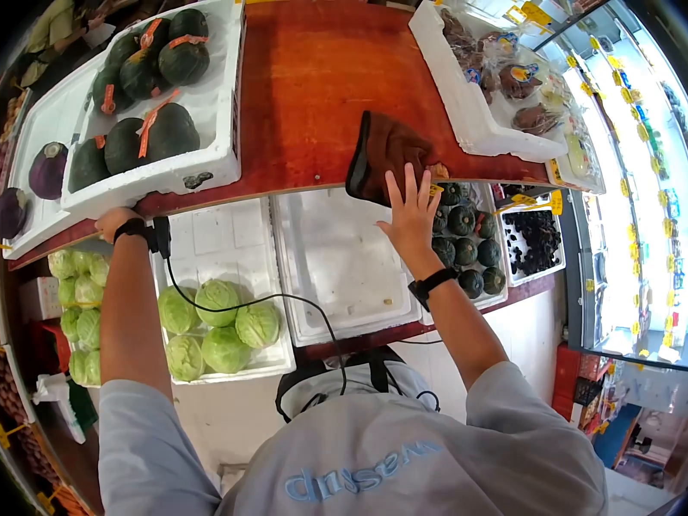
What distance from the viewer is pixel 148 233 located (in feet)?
1.117

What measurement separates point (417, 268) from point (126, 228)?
501 mm

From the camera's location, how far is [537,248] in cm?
104.2

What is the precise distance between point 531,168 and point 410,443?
0.716 meters

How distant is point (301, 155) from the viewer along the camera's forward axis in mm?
435

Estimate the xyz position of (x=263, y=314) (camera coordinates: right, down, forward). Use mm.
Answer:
(-220, 153, 690)

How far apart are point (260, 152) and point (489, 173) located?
1.616 ft

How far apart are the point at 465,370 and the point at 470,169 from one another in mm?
412

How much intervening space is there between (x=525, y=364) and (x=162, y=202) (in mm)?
2481

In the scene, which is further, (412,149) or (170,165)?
(412,149)

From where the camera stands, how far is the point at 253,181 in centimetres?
41.7

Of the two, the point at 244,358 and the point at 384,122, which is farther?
the point at 244,358

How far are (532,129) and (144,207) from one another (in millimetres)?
864

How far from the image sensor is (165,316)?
61.9cm

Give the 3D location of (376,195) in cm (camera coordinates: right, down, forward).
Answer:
(5.8, -11.2, 46.2)

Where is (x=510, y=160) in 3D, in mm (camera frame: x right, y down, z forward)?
(416, -250, 538)

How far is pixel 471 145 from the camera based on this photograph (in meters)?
0.468

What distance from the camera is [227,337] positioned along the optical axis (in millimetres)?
677

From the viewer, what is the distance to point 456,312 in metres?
0.390

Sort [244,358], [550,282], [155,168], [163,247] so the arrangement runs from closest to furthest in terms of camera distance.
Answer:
[155,168], [163,247], [244,358], [550,282]

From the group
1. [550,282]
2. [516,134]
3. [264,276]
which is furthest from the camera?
[550,282]

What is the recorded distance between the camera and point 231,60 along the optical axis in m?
0.329
